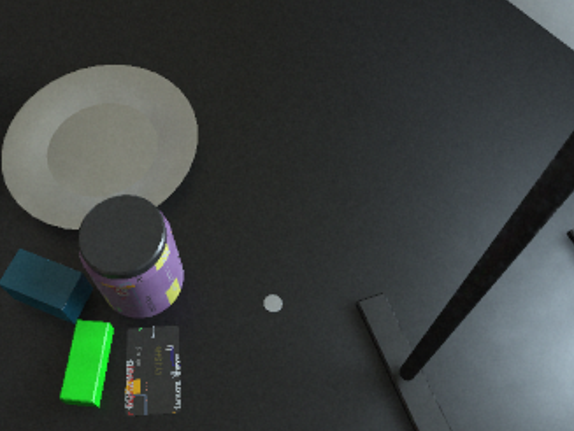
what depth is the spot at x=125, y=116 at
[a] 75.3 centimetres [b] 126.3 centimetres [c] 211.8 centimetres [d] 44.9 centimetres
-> [a]
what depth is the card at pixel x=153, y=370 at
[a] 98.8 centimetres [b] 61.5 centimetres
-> [b]
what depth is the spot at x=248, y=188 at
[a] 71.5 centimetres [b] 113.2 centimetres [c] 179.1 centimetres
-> [a]
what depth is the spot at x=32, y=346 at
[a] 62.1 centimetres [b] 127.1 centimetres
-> [a]
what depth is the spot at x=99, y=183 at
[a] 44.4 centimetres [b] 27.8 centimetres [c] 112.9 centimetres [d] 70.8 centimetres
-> [d]
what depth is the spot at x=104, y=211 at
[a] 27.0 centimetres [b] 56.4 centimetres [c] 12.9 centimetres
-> [b]
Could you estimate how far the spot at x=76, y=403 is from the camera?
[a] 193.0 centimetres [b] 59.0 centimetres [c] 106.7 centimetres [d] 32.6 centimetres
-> [b]
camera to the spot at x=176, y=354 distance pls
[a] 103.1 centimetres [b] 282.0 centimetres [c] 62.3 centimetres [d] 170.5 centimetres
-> [c]
